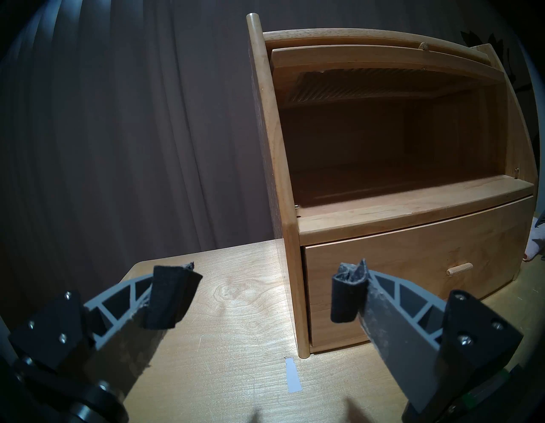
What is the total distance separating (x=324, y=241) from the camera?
192 mm

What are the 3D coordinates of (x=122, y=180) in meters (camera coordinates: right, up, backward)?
(-0.768, 0.154, -1.004)

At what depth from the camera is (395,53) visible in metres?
0.188

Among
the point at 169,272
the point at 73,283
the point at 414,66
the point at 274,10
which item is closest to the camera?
the point at 169,272

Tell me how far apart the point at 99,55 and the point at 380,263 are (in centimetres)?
145.5

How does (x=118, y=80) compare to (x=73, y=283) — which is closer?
(x=118, y=80)

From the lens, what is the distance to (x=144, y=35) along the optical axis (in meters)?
0.816

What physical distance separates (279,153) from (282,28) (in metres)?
1.103

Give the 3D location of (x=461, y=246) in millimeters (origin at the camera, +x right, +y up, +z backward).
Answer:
(221, -41, -205)

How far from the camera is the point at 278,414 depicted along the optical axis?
0.178 meters

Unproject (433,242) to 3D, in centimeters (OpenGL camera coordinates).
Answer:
(17.4, -3.5, -20.0)

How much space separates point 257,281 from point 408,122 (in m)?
0.551

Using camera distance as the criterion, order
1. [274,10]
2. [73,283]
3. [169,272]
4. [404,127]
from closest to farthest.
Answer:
[169,272], [404,127], [274,10], [73,283]

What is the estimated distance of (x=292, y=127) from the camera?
50.0cm

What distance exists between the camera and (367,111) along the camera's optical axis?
0.503 m

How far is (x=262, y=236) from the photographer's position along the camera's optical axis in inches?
45.86

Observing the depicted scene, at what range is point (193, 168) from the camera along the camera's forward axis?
1.026 m

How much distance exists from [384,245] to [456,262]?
0.112m

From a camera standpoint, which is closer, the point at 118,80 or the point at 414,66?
the point at 414,66

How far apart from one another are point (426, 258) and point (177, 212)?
109.1 centimetres

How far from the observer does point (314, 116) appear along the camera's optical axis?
0.499m

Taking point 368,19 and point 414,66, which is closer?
point 414,66

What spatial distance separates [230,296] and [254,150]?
0.807m
